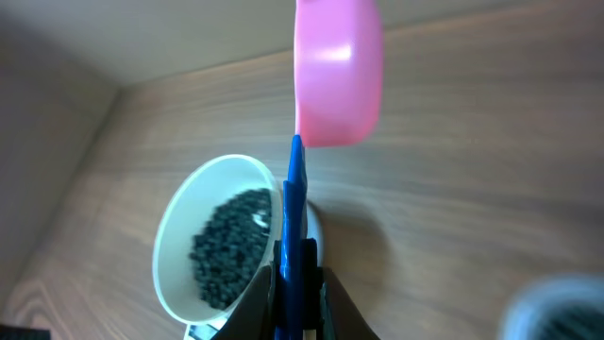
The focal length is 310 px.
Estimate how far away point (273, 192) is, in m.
0.28
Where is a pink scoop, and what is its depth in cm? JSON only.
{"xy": [338, 58], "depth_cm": 11.5}
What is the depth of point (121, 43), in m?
0.68
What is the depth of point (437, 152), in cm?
31.2
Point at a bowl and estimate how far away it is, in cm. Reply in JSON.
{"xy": [233, 174], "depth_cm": 35.3}
